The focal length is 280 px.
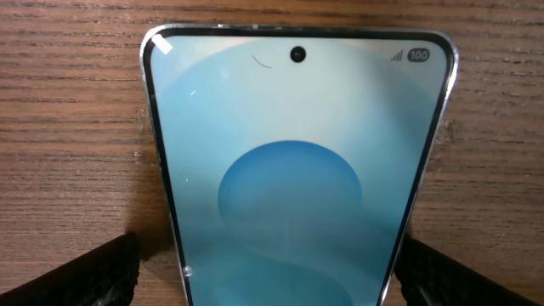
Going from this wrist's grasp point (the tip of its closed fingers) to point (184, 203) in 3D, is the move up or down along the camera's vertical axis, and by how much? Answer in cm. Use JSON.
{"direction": "up", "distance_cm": 1.9}

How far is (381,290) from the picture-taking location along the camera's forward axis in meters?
0.097

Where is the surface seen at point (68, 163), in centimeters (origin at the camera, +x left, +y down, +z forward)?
(6.2, 0.3, 8.3)

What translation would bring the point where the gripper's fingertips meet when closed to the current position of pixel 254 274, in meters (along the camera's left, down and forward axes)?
(0.005, 0.007, -0.002)

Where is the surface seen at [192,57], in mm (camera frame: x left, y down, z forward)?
(18, -22, 63)

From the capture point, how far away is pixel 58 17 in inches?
2.58

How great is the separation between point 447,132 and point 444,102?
1.4cm

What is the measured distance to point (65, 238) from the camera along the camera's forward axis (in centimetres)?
9.5

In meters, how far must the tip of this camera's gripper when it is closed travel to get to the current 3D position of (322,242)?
0.020

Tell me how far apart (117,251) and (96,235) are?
0.018 meters

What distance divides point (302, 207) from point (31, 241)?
0.096m

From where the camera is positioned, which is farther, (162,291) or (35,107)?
(162,291)

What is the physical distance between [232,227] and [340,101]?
0.049 meters

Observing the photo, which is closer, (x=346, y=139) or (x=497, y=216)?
(x=346, y=139)

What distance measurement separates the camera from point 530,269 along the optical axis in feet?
0.342

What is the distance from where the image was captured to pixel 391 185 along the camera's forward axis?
78mm

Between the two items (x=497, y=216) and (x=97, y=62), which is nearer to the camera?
(x=97, y=62)

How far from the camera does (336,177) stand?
7.6cm

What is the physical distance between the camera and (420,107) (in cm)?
6.8

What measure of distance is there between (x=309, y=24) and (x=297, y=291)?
8.5 cm

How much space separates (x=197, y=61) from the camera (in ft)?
0.208

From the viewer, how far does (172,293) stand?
0.108 m

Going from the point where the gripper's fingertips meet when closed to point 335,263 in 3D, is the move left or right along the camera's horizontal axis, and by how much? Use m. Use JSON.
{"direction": "right", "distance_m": 0.022}

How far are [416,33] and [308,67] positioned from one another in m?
0.026

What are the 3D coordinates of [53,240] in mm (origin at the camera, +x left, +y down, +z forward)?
(77, 31, 96)
